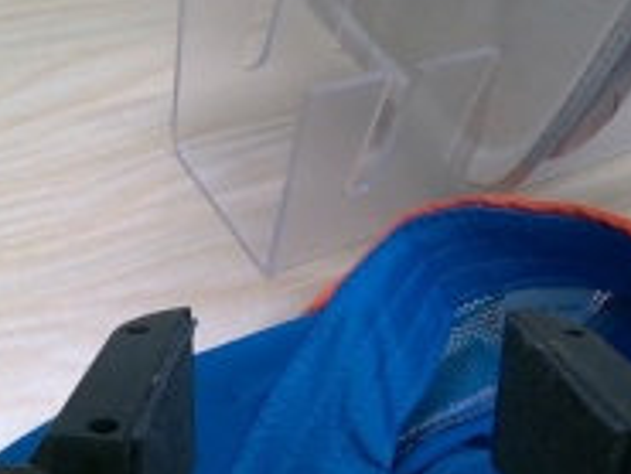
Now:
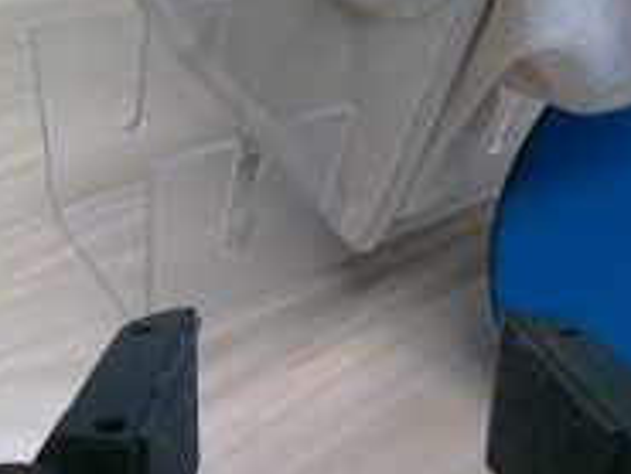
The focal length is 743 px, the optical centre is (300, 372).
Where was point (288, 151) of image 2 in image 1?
[431, 90]
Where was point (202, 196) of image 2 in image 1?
[347, 128]
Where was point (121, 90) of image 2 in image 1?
[255, 25]
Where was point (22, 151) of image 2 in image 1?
[143, 84]
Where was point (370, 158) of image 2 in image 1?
[510, 103]
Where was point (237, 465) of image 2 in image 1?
hidden
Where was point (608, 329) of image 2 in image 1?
out of view
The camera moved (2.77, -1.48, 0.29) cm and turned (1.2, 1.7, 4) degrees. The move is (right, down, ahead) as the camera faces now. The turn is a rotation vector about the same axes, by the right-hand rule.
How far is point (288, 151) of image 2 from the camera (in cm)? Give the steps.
Same point in image 1: (431, 90)
Lens distortion: small
Corrected for the turn = (431, 90) rotated by (-1.2, -1.7, -4) degrees = (388, 101)
Parallax in x = 388 − 288 = 100 px
Pixels from centre = 388 − 300 = 88 px
Depth = (focal length × move right − pixels from centre × move ahead) ÷ parallax = (743 × 2.77 − 88 × 0.29) ÷ 100 = (2058.11 − 25.52) ÷ 100 = 2032.59 ÷ 100 = 20.3 cm
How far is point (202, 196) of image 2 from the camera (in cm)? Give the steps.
Same point in image 1: (347, 128)
Lens distortion: small
Corrected for the turn = (347, 128) rotated by (-1.2, -1.7, -4) degrees = (308, 143)
Parallax in x = 308 − 202 = 106 px
Pixels from centre = 308 − 300 = 8 px
Depth = (focal length × move right − pixels from centre × move ahead) ÷ parallax = (743 × 2.77 − 8 × 0.29) ÷ 106 = (2058.11 − 2.32) ÷ 106 = 2055.79 ÷ 106 = 19.4 cm
